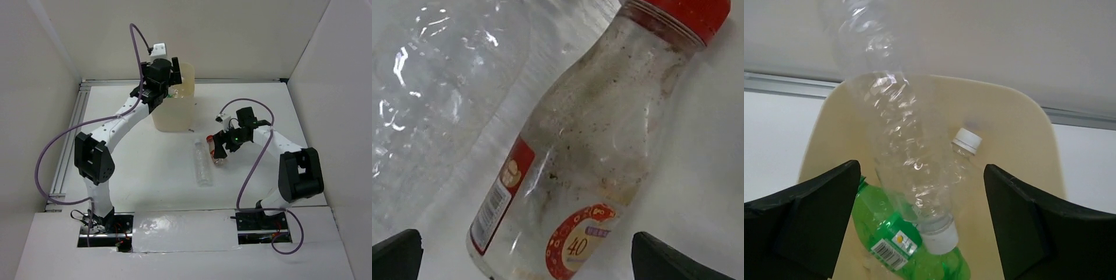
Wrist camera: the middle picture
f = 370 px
With respect to the fingers, the red-capped labelled bottle at [593, 155] is located on the right.
Looking down the gripper's axis, the fingertips are behind the red-capped labelled bottle at [593, 155] by 27 millimeters.
